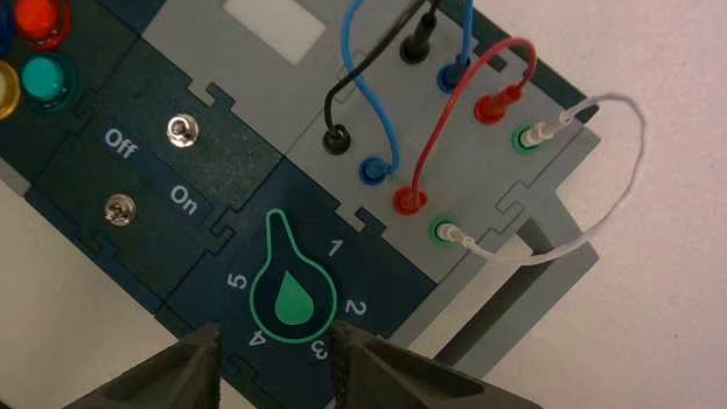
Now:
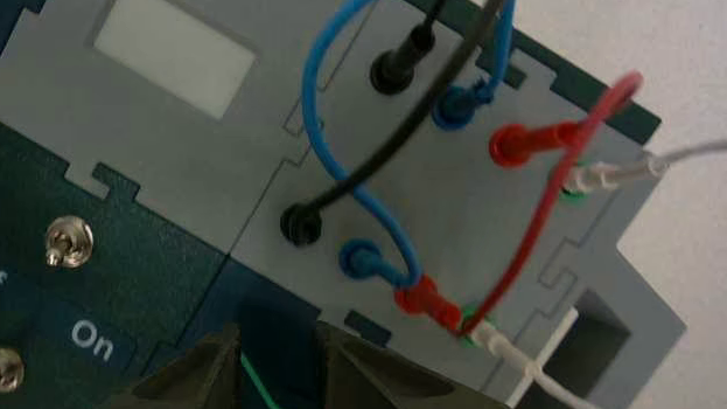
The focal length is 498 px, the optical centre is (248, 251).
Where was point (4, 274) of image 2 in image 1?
[135, 146]
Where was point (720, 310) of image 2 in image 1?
[669, 295]
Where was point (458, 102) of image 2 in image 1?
[452, 72]
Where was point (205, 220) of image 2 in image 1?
[274, 130]
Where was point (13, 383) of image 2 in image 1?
[126, 220]
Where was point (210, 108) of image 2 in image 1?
[290, 57]
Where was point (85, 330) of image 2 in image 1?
[180, 192]
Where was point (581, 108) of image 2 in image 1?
[542, 91]
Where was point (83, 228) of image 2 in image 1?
[193, 123]
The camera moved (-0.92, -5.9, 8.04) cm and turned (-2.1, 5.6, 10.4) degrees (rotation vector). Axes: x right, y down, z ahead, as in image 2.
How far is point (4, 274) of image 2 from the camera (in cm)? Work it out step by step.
Match in image 1: (135, 146)
Lens distortion: small
Without the rotation = (135, 146) rotated by (2.1, -5.6, -10.4) degrees = (62, 151)
Shift in y = 151 − 274 = -123 px
Pixels from centre = 151 − 251 = -100 px
Depth = (focal length × move down − pixels from centre × move ahead) ÷ shift = (498 × (-5.9) − (-100) × 8.04) ÷ (-123) = (-2938.2 − (-804)) ÷ (-123) = -2134.2 ÷ (-123) = 17.4 cm
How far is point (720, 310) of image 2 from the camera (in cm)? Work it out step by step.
Match in image 1: (669, 295)
Lens distortion: small
Without the rotation = (669, 295) rotated by (2.1, -5.6, -10.4) degrees = (591, 207)
Shift in x = 591 − 720 = -129 px
Pixels from centre = 591 − 248 = 343 px
Depth = (focal length × move right − pixels from centre × move ahead) ÷ shift = (498 × (-0.92) − 343 × 8.04) ÷ (-129) = (-458.16 − 2757.72) ÷ (-129) = -3215.88 ÷ (-129) = 24.9 cm
